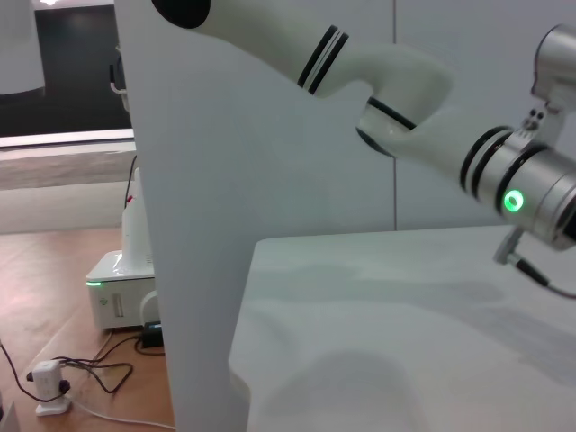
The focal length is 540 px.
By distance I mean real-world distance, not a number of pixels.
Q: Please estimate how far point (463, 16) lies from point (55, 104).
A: Roughly 5391 mm
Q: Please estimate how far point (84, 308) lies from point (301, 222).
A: Roughly 2202 mm
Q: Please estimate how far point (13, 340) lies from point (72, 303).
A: Roughly 408 mm
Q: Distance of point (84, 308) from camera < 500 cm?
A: Yep
